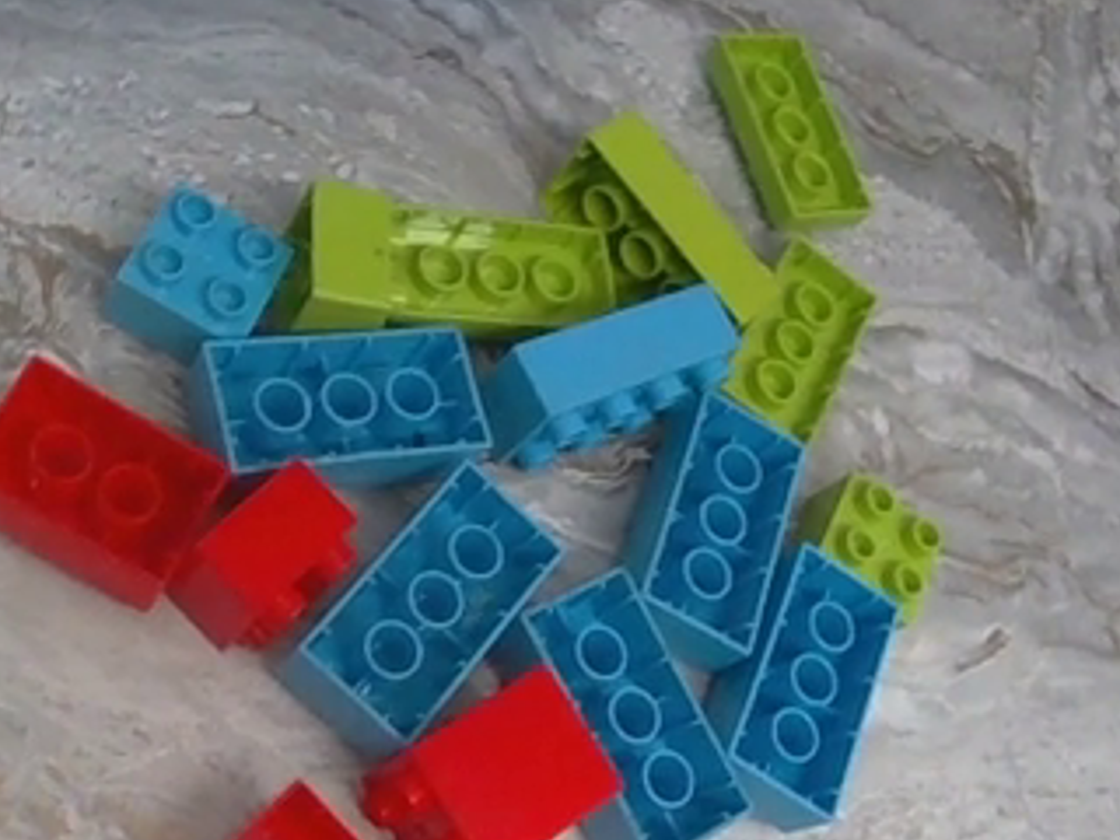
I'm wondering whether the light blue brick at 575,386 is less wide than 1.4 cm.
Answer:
No.
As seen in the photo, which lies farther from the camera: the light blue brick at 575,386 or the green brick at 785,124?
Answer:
green brick
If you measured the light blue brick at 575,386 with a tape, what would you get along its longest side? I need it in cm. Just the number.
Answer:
6.7
